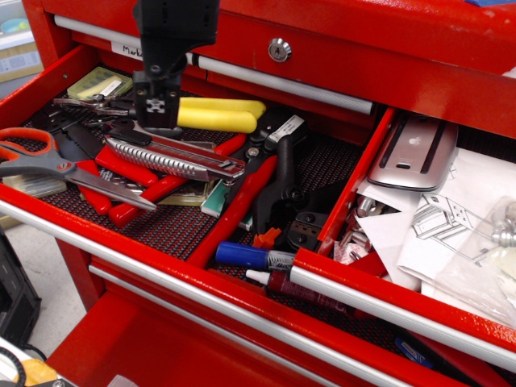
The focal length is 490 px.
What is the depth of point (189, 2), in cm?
27.5
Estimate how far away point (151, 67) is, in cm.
27.8
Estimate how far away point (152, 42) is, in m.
0.290
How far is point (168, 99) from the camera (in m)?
0.301
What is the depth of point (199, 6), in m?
0.278
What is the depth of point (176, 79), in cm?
29.6
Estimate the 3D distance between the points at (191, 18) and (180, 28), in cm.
1.0
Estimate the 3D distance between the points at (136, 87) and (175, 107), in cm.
2.7
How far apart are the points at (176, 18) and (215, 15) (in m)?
0.022
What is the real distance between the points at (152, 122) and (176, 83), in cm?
4.7
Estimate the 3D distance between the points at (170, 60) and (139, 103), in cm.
3.7
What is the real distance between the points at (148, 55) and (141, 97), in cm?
2.7
